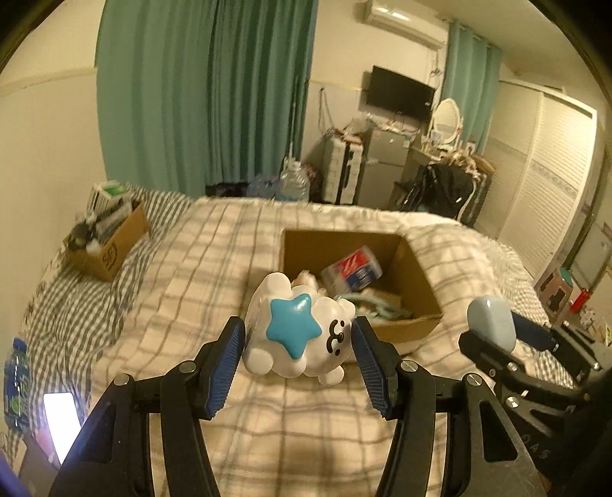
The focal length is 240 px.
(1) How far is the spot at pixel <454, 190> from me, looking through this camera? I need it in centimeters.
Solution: About 122.8 cm.
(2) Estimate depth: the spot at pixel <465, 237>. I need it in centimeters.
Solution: About 48.9 cm.
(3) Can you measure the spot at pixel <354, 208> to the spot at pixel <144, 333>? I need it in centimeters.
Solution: About 76.8 cm.
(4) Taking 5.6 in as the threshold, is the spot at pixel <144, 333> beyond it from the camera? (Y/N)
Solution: Y.
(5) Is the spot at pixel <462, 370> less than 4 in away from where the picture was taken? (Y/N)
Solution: N.
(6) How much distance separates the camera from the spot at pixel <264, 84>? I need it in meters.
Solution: About 1.737 m.
